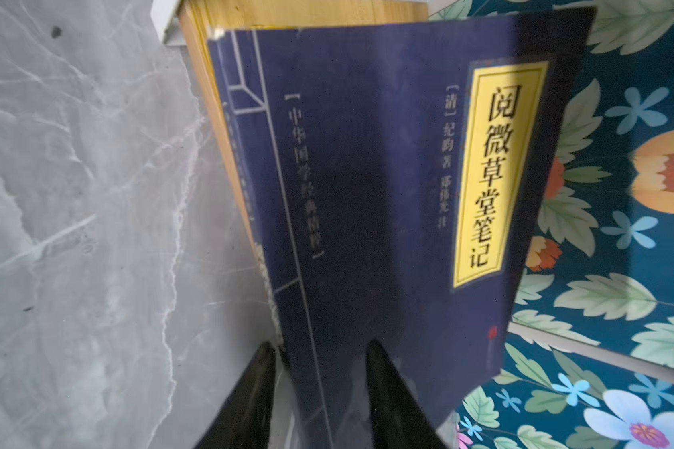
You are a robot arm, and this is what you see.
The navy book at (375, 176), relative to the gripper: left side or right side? Right.
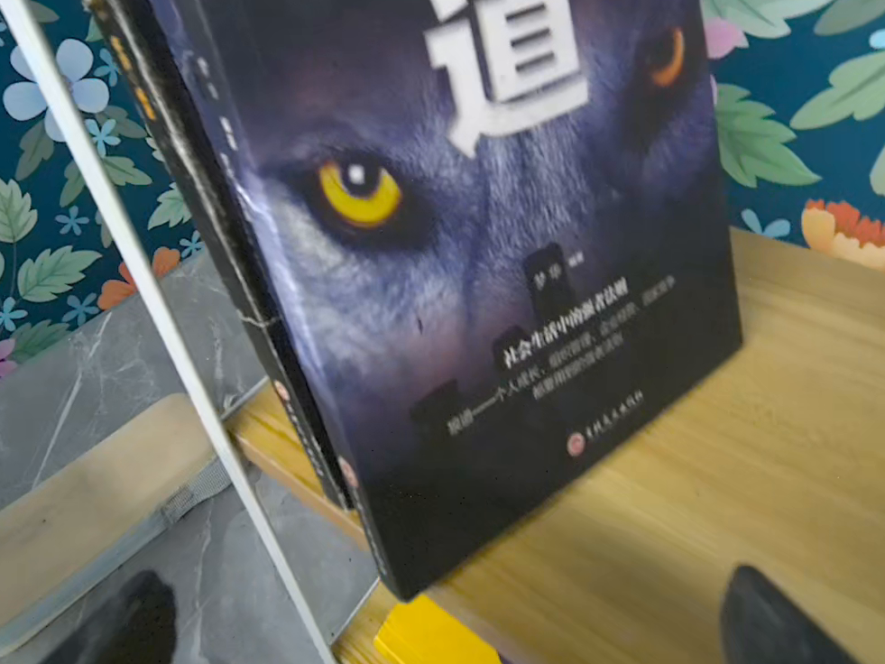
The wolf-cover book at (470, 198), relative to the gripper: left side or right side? Right.
